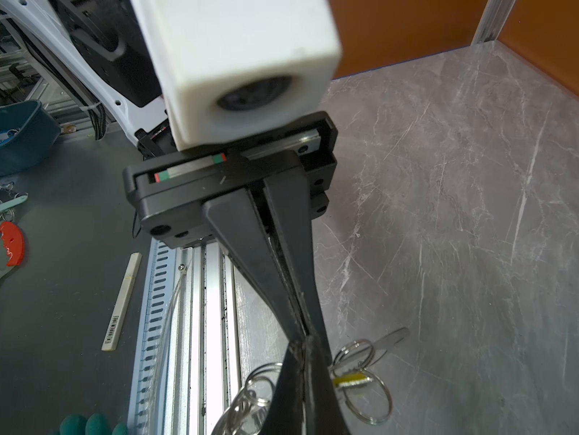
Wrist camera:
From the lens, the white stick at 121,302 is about 37.2 centimeters away.
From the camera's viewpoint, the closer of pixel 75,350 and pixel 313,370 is pixel 313,370.
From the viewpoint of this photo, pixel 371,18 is 54.8 centimeters away.
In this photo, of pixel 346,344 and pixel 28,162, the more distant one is pixel 28,162.
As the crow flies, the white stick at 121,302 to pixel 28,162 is 44.3 centimeters.
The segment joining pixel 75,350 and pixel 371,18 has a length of 80.1 centimeters.
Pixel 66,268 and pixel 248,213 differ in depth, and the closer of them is pixel 248,213.
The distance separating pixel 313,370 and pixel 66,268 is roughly 51.5 centimeters.
